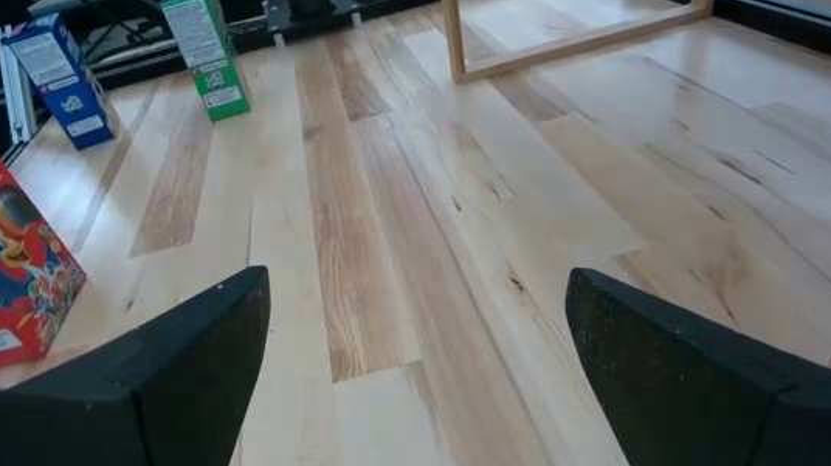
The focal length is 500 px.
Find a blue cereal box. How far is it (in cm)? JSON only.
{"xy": [44, 45], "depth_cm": 47.9}
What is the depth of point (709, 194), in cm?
29.2
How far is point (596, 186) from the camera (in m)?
0.319
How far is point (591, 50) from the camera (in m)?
0.475
